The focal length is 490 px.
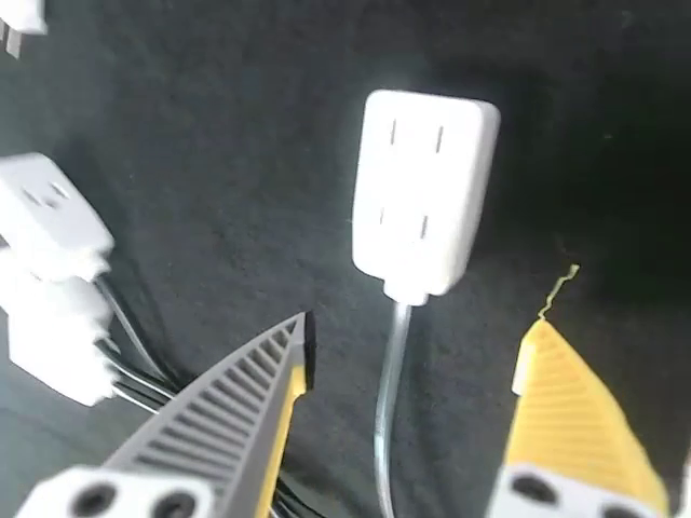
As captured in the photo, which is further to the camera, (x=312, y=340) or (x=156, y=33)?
(x=156, y=33)

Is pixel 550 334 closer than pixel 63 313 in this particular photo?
Yes

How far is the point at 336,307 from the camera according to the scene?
0.571ft

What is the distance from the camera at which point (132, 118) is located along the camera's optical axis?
8.01 inches

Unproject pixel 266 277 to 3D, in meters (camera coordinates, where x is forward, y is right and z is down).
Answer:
(0.187, -0.026, 0.009)

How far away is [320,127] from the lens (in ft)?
0.531

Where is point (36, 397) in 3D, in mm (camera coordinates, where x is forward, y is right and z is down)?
(302, -182, 89)

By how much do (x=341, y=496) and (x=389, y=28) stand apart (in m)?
0.169

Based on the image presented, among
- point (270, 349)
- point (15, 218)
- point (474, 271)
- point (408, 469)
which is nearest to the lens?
point (270, 349)

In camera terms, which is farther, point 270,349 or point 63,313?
point 63,313

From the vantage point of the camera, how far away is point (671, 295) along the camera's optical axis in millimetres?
124

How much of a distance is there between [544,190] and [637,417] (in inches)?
2.61

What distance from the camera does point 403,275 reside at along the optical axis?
12.8cm

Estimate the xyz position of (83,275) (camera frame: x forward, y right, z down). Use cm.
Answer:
(21.6, -11.0, 1.0)

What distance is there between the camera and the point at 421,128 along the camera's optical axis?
115 mm

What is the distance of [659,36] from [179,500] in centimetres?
13.7

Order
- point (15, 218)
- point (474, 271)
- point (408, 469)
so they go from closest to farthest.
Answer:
point (474, 271), point (408, 469), point (15, 218)

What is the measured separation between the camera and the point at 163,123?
196 millimetres

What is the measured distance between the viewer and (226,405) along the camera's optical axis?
9.5 cm

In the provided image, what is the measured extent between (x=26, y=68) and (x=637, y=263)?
26.1 cm

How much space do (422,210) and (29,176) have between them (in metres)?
0.179

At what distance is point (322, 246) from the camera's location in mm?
172

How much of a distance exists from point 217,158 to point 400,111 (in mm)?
93
